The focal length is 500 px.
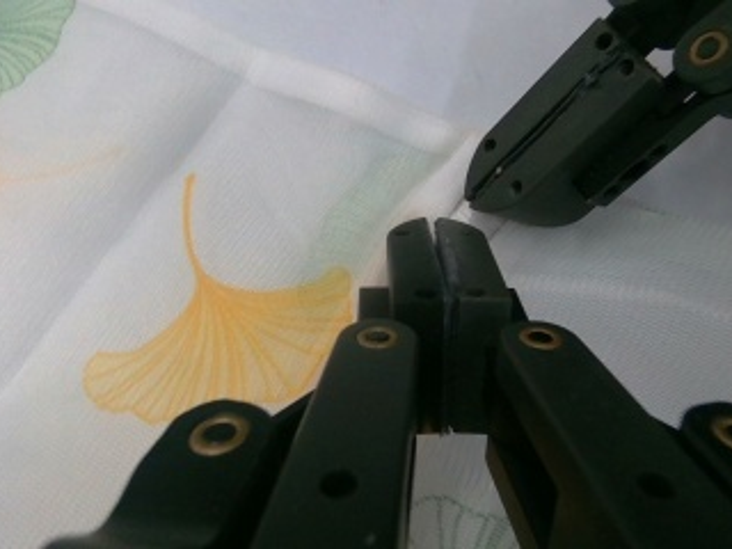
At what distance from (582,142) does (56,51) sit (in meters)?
0.14

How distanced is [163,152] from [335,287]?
0.06 meters

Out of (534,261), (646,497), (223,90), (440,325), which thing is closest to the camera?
(646,497)

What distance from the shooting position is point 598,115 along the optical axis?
0.08 metres

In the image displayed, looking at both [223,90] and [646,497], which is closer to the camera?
[646,497]

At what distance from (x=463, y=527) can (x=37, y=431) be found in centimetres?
8.5

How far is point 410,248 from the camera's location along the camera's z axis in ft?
0.27

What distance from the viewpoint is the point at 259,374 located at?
0.340 ft

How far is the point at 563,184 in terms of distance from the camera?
0.297 ft

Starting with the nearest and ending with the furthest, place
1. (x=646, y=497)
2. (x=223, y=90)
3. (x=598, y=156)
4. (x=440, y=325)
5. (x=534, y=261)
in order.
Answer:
1. (x=646, y=497)
2. (x=440, y=325)
3. (x=598, y=156)
4. (x=534, y=261)
5. (x=223, y=90)

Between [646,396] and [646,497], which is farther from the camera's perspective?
[646,396]

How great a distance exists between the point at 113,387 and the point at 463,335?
0.08 metres

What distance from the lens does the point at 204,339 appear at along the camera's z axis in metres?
0.11

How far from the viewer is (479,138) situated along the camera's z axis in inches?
4.80

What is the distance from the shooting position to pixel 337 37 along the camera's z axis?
0.14m

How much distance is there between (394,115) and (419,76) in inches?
0.58

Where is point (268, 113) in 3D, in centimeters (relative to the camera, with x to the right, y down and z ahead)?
(-2.5, -4.2, 12.9)

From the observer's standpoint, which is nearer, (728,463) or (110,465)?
(728,463)

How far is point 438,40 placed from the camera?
0.14 metres

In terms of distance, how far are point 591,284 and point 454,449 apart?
47mm

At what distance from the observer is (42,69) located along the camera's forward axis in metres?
0.14

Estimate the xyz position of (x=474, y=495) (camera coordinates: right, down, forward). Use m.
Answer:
(0.021, 0.042, 0.092)

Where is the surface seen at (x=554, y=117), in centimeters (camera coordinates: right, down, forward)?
(3.4, -2.8, 8.7)
